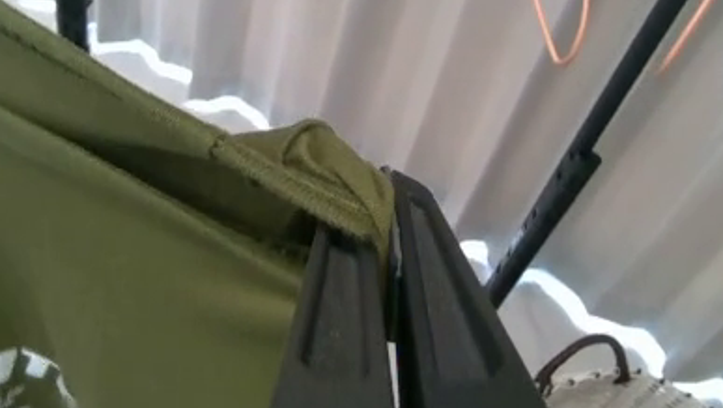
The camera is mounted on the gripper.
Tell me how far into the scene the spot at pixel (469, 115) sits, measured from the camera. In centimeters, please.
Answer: 141.1 cm.
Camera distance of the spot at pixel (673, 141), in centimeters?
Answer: 121.8 cm.
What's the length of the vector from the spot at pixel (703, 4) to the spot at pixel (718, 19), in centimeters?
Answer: 5.2 cm.
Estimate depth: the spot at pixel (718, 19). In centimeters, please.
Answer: 108.0 cm.
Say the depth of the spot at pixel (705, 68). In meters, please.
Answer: 1.128 m.
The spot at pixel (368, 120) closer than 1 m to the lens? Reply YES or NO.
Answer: NO.
